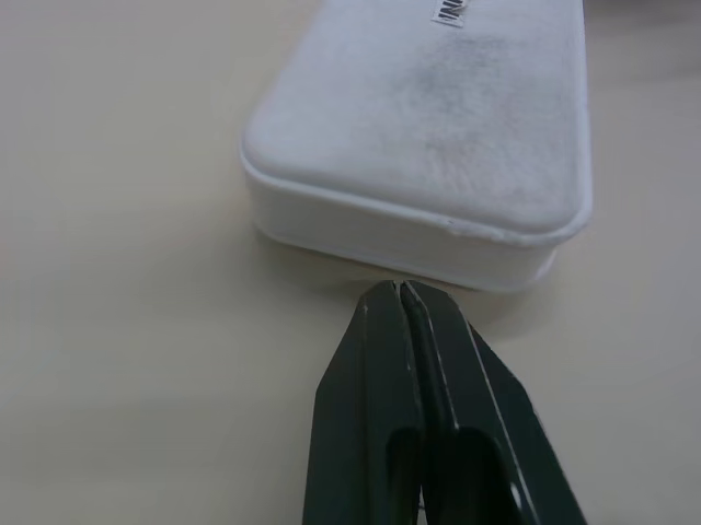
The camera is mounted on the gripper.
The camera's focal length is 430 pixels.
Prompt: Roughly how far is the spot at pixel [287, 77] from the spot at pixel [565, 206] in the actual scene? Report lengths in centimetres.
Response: About 6.7 cm

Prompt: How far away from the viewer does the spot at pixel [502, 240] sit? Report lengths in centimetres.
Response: About 8.4 cm

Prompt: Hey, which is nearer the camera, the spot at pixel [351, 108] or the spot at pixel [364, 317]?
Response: The spot at pixel [364, 317]

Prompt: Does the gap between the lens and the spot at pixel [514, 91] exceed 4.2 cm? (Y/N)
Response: Y

